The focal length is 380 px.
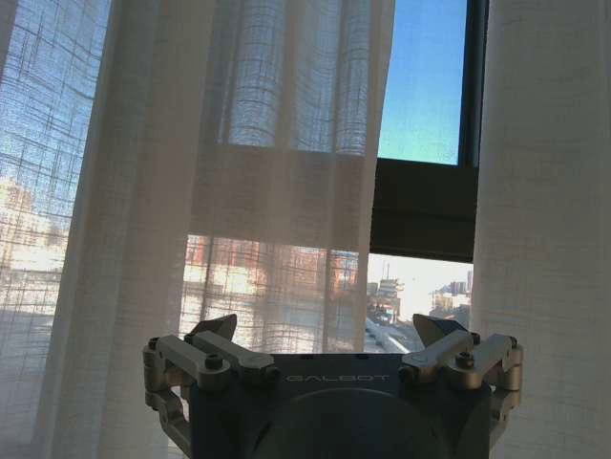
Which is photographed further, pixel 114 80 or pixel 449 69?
pixel 449 69

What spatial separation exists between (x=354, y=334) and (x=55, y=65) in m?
0.552

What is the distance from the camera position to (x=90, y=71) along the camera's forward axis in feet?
1.730

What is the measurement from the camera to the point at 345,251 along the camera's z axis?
0.495m

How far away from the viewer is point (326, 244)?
50.0 centimetres

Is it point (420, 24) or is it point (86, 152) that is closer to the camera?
point (86, 152)

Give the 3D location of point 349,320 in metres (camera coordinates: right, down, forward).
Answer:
(0.055, 0.111, 0.485)

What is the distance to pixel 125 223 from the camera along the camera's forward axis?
1.650 feet

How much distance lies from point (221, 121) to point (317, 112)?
5.25 inches

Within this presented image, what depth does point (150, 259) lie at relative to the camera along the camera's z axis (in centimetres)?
50.0

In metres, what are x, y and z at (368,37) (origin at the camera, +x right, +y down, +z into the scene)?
(0.086, -0.276, 0.525)

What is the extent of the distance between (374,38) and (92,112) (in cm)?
40.4

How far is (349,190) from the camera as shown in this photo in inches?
19.90

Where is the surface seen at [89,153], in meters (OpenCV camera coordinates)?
(-0.296, -0.110, 0.508)

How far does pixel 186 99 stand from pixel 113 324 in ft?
1.051

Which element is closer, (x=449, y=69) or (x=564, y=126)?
(x=564, y=126)

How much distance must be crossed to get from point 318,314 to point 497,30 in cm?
45.4

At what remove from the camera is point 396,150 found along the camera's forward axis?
2.523 feet

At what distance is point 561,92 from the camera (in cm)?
47.4

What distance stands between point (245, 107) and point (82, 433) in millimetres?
479

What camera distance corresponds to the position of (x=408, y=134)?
77.5 centimetres
